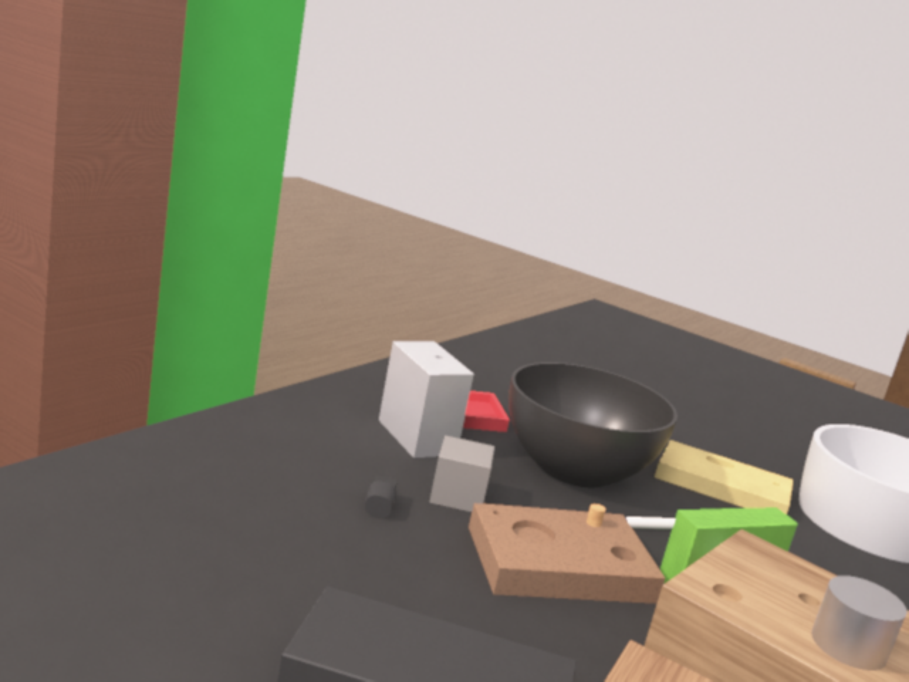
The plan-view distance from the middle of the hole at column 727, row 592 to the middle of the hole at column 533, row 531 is 141 mm.
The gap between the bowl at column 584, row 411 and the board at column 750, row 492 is 19 mm.
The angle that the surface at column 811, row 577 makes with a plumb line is 90 deg.
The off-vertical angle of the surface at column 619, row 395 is 10 deg.
